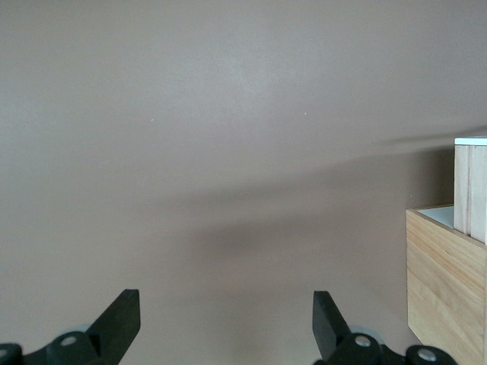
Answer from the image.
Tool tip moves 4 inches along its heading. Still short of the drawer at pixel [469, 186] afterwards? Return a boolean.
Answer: true
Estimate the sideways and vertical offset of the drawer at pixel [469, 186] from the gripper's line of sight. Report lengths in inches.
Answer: right by 12.6 inches / up by 1.6 inches
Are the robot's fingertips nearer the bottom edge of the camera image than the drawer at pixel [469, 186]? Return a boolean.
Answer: true
